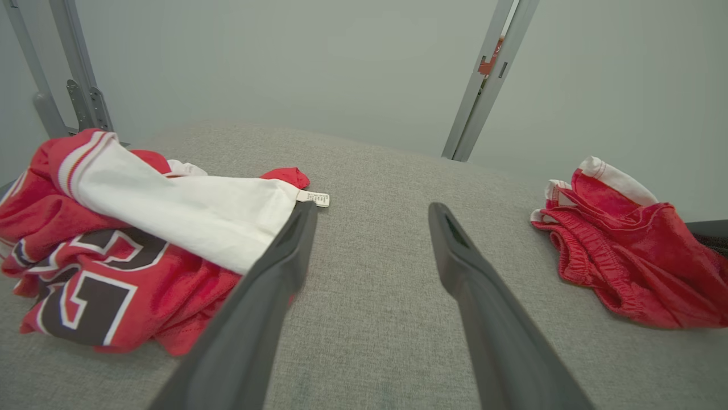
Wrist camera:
dist the point at [112, 357] to the point at [638, 97]? [inches] Digits only.

39.3

Okay, the point at [430, 101] versus the point at [389, 228]: which one's closer to the camera?

point at [389, 228]

What distance is the point at [638, 97] from the camera at? [inches] Digits only.

25.2

How far is the point at [112, 357] from where the picture was taken? [inches] Digits only.

6.1

The point at [268, 76] — depth? [inches] Digits only.

27.4

